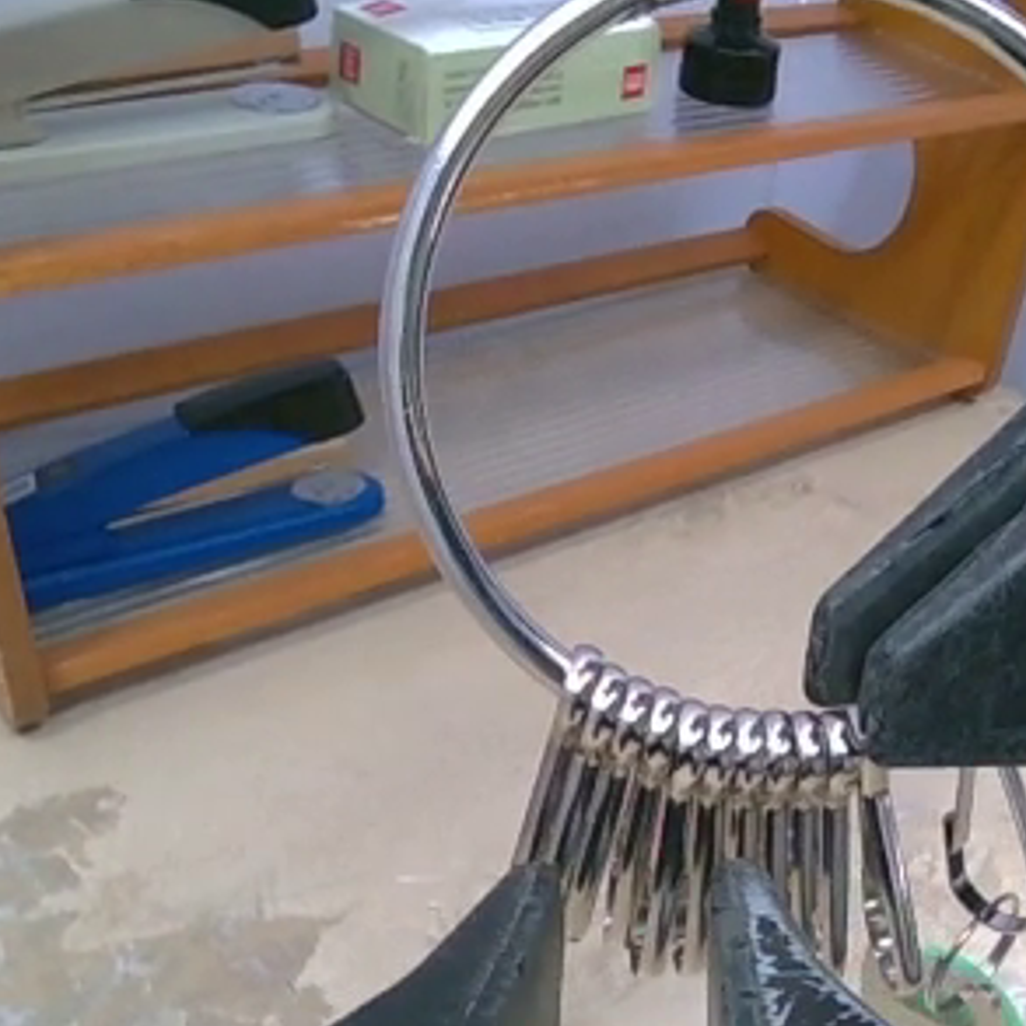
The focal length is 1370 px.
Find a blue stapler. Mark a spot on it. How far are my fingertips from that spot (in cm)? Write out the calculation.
Where the fingertips would meet: at (635, 896), depth ~ 14.8 cm
Blue stapler: at (89, 534), depth ~ 48.3 cm
Forward = object depth - fingertip depth = 48.3 - 14.8 = 33.5 cm
Right of the fingertips ~ -21.3 cm
Down from the fingertips ~ -7.2 cm
Distance = sqrt(forward**2 + right**2 + down**2) = sqrt(33.5**2 + (-21.3)**2 + (-7.2)**2) = 40.3 cm
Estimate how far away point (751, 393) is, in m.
0.691
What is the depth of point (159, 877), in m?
0.407
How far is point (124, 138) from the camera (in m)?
0.424
